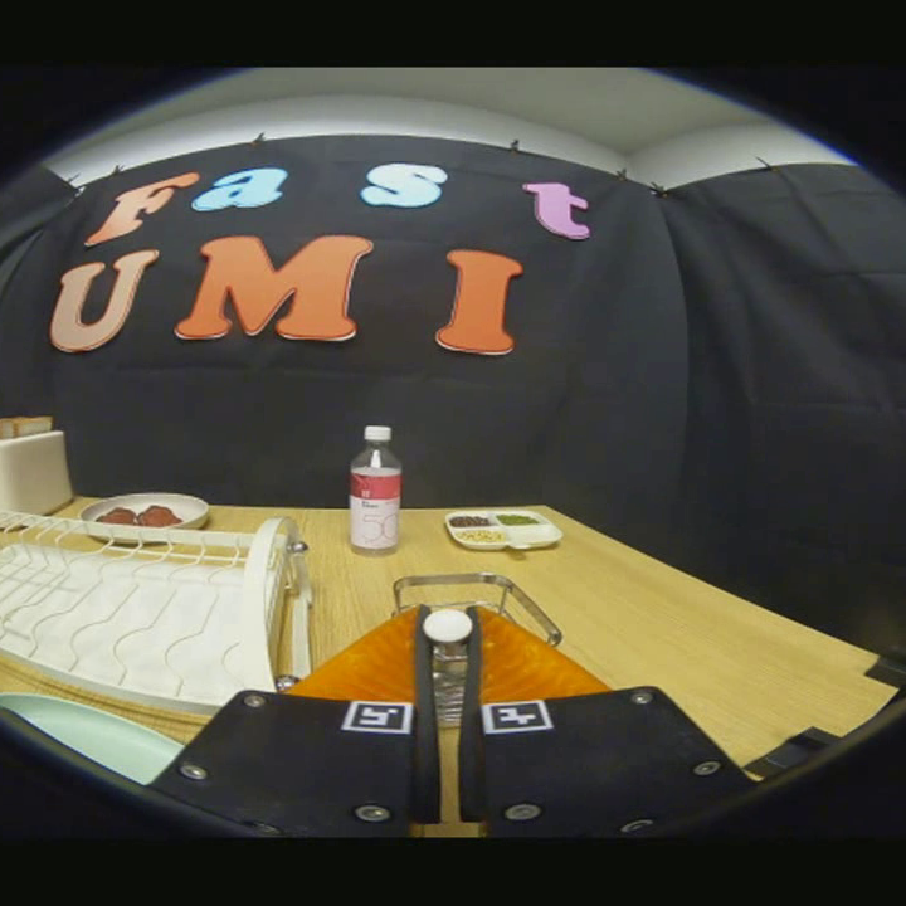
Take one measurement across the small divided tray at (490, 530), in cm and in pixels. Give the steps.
Real span ≈ 17.1 cm
Edges: (447, 529), (559, 529)
Span in the image = 559 - 447 = 112 px
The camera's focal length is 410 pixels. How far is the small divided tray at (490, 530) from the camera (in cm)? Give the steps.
Depth = focal length · real span / span in the image = 410 · 17.1 / 112 = 62.6 cm
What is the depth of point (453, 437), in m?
0.75
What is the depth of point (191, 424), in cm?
64.0
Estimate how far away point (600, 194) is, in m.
0.72
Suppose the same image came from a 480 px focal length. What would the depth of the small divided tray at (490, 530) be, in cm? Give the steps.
Depth = focal length · real span / span in the image = 480 · 17.1 / 112 = 73.3 cm
